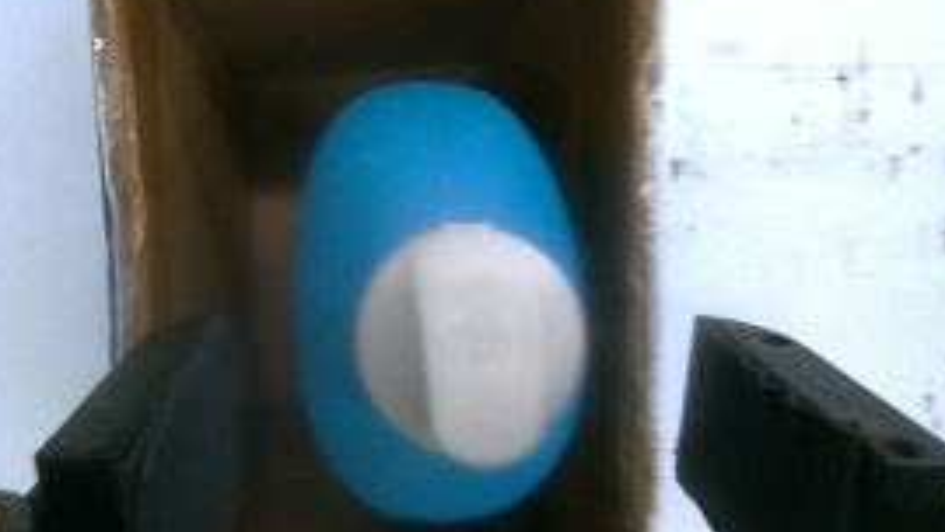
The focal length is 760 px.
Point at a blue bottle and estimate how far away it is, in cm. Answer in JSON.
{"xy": [439, 267], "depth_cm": 12.1}
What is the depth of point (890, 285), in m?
0.309
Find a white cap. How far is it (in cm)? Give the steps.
Pixel: (470, 327)
Opposite edges: (403, 433), (536, 249)
Span in pixels = sqrt((536 - 403)^2 + (433 - 249)^2) = 227 px
True span ≈ 3.7 cm
Depth = focal length * true span / span in pixels = 760 * 3.7 / 227 = 12.4 cm
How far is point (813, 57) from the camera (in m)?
0.302
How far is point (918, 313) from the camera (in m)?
0.310
